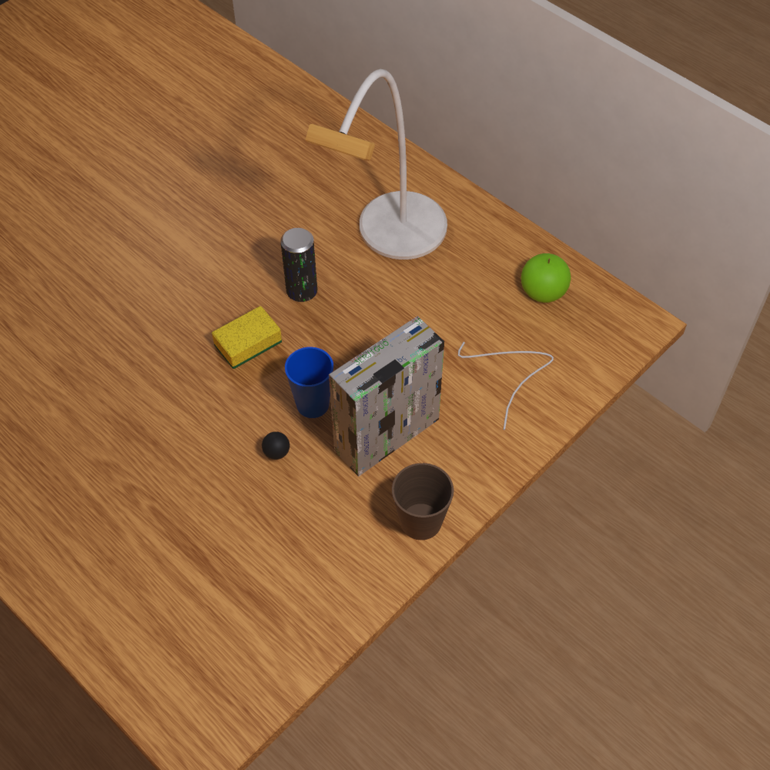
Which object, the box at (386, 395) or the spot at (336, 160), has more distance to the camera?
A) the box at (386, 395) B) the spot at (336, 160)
B
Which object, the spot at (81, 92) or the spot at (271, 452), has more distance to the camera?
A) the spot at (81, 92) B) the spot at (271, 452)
A
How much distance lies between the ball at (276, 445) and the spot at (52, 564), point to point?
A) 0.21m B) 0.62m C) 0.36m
C
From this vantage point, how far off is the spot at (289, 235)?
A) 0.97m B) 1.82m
B
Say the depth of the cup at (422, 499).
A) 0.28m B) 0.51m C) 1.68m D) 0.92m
C
